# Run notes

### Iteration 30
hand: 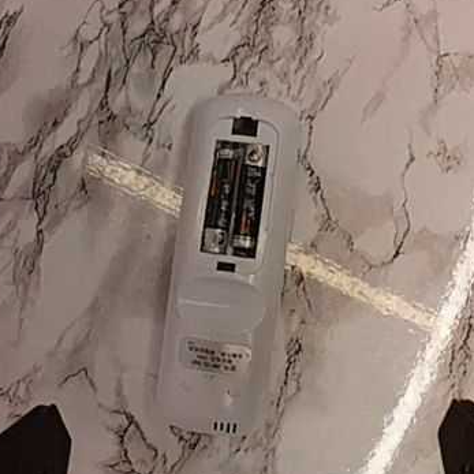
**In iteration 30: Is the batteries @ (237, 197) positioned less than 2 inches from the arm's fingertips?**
No

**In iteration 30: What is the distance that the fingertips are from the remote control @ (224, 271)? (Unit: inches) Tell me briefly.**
Roughly 3.4 inches.


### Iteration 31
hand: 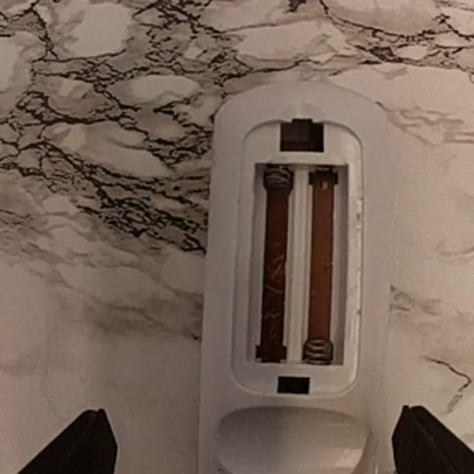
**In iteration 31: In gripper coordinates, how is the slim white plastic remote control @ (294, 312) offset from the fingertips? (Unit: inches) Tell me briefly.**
0.4 inches to the right, 0.9 inches up and 0.7 inches forward from the fingertips.

